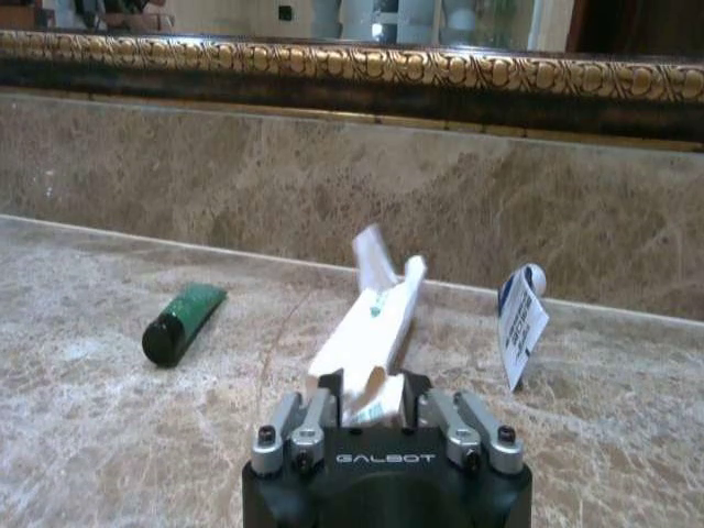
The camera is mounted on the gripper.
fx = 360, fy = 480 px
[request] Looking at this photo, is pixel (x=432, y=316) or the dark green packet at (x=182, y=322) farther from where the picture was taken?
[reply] Ranking pixel (x=432, y=316) and the dark green packet at (x=182, y=322) by depth, the farther comes out as pixel (x=432, y=316).
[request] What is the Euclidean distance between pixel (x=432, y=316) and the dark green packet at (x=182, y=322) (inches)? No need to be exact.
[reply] The dark green packet at (x=182, y=322) lies at a distance from pixel (x=432, y=316) of about 8 in.
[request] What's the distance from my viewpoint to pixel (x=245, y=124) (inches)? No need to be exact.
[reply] From where the picture was taken, pixel (x=245, y=124) is about 16 in away.
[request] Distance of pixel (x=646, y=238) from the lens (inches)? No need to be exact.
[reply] Pixel (x=646, y=238) is at a depth of 14 in.
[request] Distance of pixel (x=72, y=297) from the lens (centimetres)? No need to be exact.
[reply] From where the picture was taken, pixel (x=72, y=297) is about 33 cm away.
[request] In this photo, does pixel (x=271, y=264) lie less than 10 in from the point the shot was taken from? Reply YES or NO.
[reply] NO
